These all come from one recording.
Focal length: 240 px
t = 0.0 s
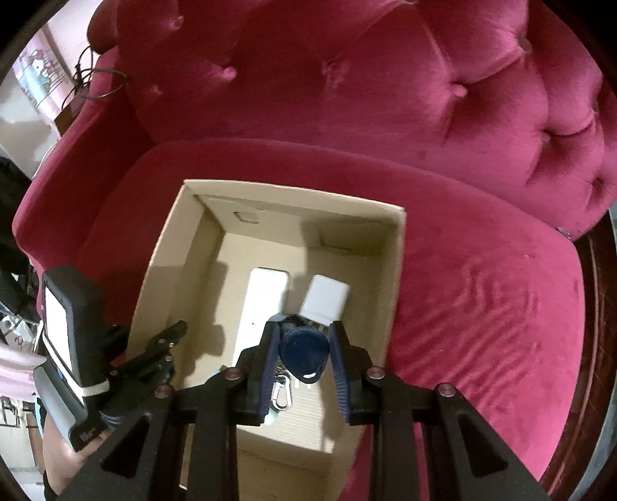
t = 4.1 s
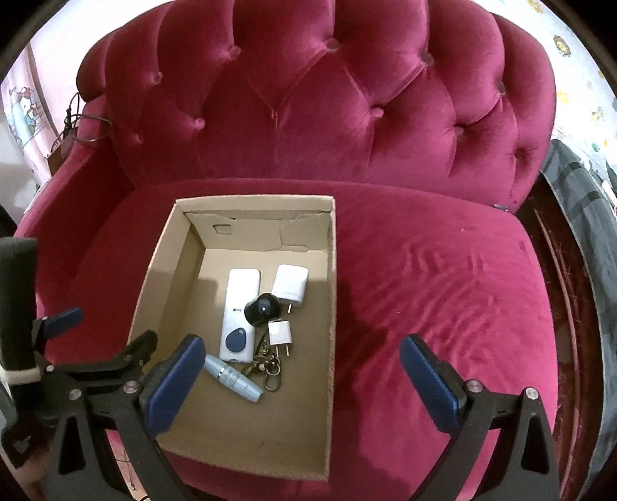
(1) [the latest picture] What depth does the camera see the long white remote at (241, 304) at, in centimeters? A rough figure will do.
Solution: 31
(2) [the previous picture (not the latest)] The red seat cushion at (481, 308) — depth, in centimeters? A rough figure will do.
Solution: 25
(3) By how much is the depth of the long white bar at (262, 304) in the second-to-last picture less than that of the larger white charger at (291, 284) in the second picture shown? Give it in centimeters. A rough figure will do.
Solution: 5
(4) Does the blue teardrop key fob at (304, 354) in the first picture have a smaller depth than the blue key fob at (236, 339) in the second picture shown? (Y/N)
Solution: Y.
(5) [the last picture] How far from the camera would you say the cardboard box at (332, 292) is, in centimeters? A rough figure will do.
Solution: 22
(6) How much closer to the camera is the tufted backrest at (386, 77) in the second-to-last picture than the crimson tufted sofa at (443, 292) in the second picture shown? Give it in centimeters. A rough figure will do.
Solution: 10
